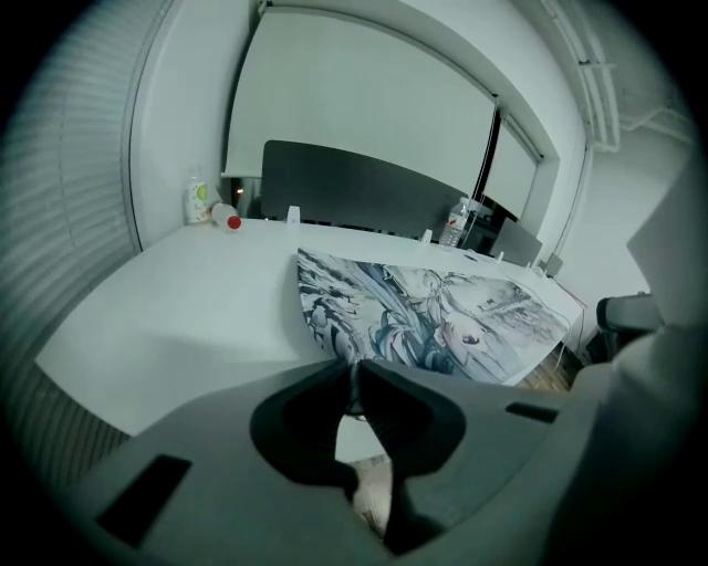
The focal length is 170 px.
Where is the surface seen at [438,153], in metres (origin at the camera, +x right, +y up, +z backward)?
(0.414, 0.615, -0.644)

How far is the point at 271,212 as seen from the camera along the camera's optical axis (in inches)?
19.19

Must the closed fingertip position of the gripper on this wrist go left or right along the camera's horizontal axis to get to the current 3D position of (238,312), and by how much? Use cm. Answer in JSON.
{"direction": "left", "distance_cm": 14.4}

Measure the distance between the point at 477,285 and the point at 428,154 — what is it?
25.81 inches

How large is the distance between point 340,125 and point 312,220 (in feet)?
1.334

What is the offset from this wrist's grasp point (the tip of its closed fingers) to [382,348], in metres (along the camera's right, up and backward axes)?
(0.024, -0.023, -0.066)

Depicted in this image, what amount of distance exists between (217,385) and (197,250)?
303 mm

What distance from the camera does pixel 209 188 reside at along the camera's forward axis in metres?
0.470

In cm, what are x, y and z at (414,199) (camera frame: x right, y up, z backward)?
(22.6, 29.7, -56.3)

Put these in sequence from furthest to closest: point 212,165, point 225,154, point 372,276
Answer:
point 225,154 → point 212,165 → point 372,276

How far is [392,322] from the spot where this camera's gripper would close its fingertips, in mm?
115

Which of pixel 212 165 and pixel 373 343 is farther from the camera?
pixel 212 165

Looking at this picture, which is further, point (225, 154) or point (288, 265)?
point (225, 154)

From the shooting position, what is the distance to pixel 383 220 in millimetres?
586

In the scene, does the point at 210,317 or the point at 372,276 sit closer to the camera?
the point at 210,317

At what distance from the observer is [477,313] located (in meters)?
0.278

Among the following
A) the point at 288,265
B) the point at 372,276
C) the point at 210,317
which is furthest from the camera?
the point at 372,276

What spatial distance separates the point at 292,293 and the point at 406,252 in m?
0.375

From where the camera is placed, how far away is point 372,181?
50.0 centimetres

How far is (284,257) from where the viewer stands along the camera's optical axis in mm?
312

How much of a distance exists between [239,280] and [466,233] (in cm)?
131.7

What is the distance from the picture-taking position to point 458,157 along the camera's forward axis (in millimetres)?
674

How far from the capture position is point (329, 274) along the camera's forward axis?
0.283 meters

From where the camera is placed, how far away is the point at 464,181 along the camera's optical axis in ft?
2.486

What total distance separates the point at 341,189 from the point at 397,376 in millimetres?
542

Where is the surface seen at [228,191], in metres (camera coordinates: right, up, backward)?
(-0.612, 0.435, -0.656)

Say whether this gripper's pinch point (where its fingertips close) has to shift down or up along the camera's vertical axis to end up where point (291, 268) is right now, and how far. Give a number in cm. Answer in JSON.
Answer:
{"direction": "up", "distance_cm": 7.4}
